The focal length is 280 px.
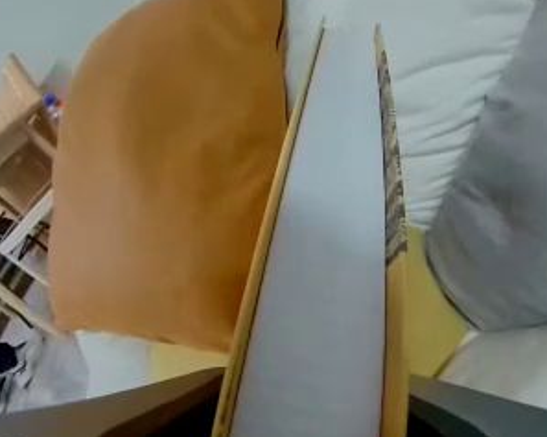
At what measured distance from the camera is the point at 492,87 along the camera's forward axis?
191 mm

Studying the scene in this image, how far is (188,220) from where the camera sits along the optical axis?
0.238 metres

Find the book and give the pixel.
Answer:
(315, 288)

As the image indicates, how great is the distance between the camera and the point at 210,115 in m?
0.260

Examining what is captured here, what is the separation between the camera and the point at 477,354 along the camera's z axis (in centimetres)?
19.3

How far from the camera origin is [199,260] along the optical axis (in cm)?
23.0

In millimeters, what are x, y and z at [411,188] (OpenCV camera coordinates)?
(158, -35, 297)

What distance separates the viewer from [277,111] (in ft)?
0.922

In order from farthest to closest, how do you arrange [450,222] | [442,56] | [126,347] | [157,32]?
[126,347]
[157,32]
[450,222]
[442,56]

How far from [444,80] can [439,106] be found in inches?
1.00

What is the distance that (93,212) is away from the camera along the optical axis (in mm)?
270

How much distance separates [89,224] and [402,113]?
1.141ft

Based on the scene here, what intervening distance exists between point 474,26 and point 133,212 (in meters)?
0.352

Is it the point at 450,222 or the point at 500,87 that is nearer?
the point at 500,87

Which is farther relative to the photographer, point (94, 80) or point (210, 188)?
point (94, 80)

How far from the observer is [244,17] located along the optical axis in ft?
0.941

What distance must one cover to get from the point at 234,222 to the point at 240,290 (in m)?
0.059

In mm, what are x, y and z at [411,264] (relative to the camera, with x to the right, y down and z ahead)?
(151, 51, 282)
